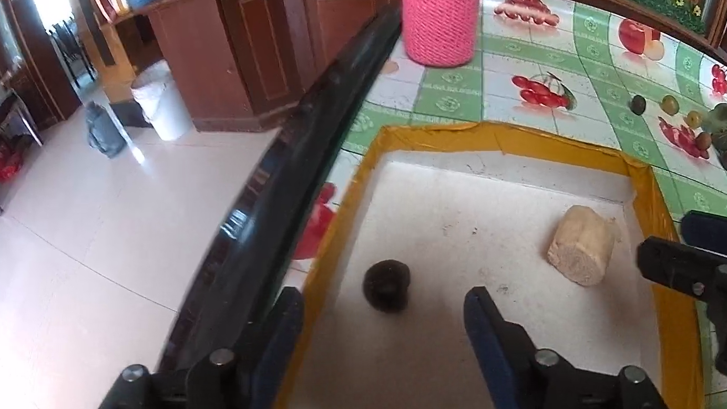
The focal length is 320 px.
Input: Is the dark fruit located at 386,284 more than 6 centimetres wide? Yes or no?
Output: No
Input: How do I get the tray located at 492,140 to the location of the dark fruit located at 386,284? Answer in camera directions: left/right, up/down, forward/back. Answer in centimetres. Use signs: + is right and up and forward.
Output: [-6.4, -7.6, -3.5]
